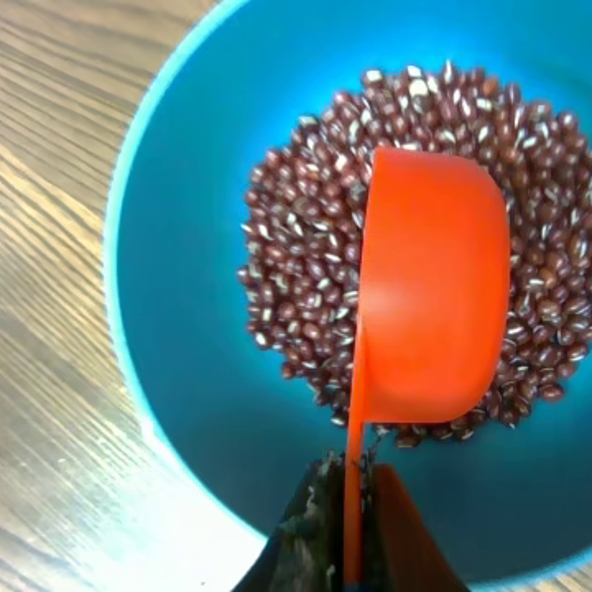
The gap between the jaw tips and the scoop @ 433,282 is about 39 millimeters.
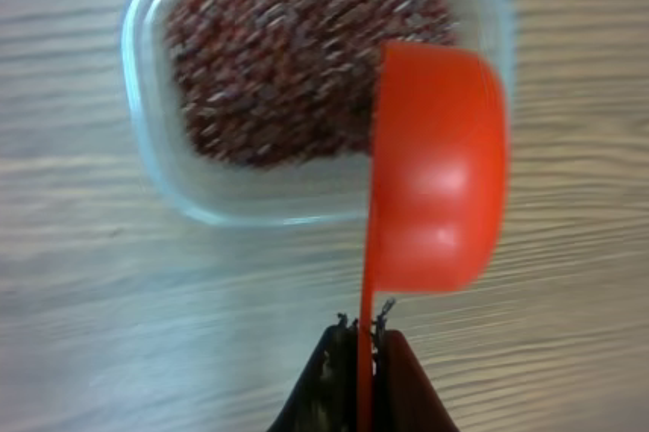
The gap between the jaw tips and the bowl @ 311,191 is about 168 millimeters.
